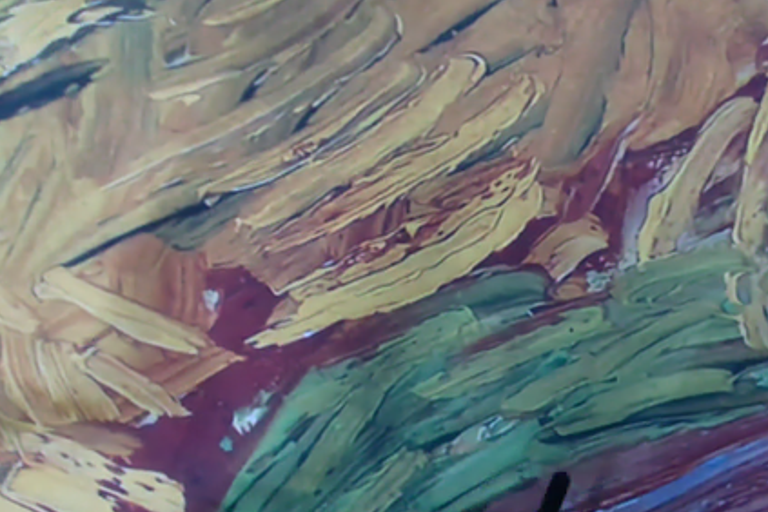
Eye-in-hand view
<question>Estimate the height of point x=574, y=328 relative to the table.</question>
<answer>0 mm</answer>
